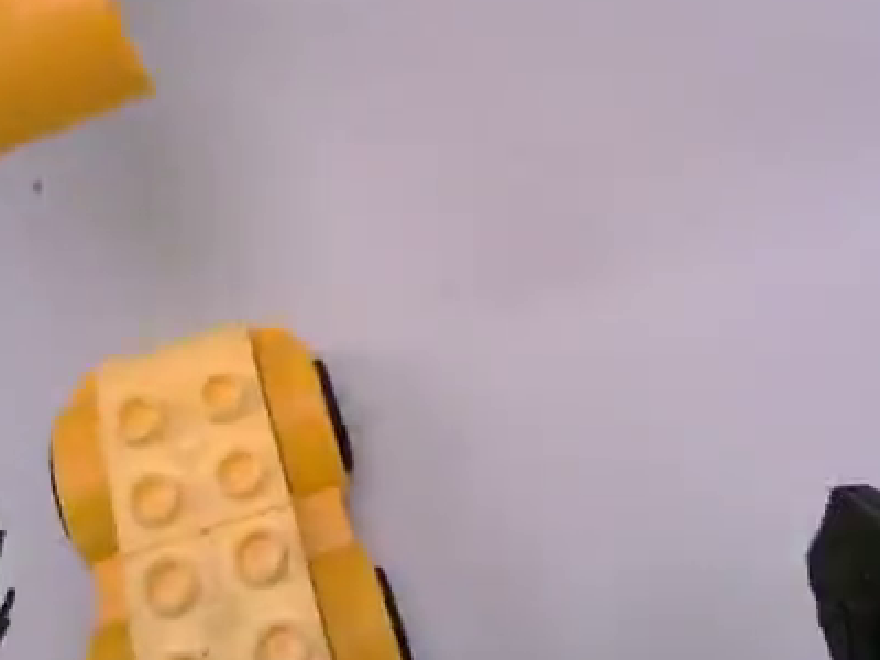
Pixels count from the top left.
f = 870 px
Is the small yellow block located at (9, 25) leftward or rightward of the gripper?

Left

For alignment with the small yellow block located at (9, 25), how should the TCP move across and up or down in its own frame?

Left: 6.3 cm / up: 4.2 cm

